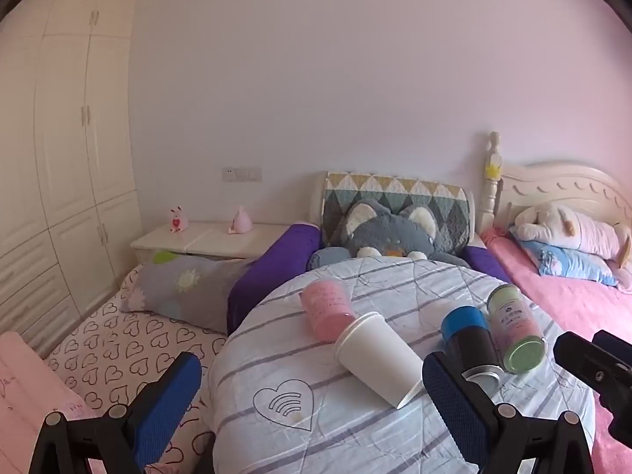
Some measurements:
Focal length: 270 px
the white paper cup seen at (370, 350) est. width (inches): 2.4
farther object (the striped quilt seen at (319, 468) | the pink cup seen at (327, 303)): pink cup
